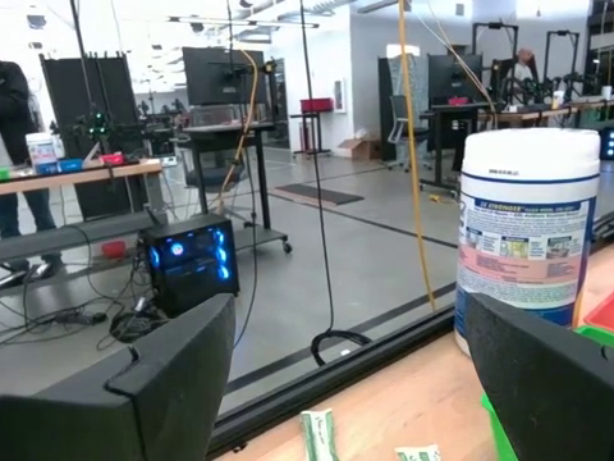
The spot at pixel (28, 19) is at a depth of 3.8 meters.
Straight-line distance, the spot at pixel (275, 352) to the spot at pixel (422, 389): 1.3 meters.
The spot at pixel (37, 27) is at a depth of 3.8 meters.
Relative to the camera, the spot at pixel (275, 352) sits at a depth of 1.6 meters.
